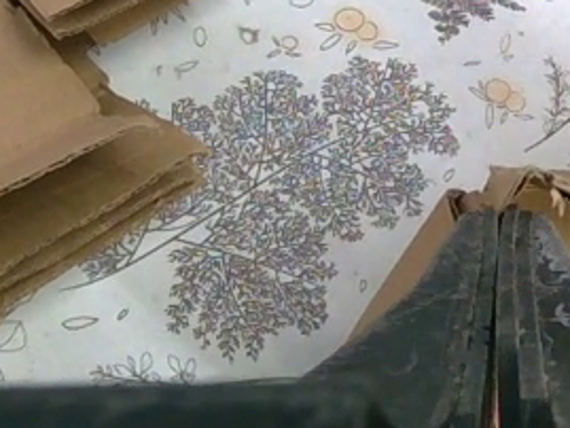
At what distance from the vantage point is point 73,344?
0.279 meters

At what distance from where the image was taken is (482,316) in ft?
0.316

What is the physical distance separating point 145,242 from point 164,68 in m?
0.059

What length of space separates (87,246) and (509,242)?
150 mm

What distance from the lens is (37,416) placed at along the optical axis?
0.037 metres

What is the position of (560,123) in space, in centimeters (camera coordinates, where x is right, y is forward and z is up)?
(10.2, 32.8, 3.3)

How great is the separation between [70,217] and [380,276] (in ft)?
0.341

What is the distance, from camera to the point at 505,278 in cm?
10.8

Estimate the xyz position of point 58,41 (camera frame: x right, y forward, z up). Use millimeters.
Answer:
(-63, 283, 50)

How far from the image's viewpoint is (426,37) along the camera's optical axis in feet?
1.087

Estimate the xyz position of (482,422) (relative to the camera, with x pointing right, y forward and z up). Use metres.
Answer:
(0.014, 0.067, -0.015)

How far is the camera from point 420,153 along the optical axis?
1.034ft

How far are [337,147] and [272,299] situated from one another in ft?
0.184

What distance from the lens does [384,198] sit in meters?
0.307

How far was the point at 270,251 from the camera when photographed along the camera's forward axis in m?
0.296

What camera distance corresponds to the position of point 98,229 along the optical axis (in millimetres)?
247

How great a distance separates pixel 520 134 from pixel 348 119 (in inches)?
2.49

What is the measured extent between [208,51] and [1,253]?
115 millimetres
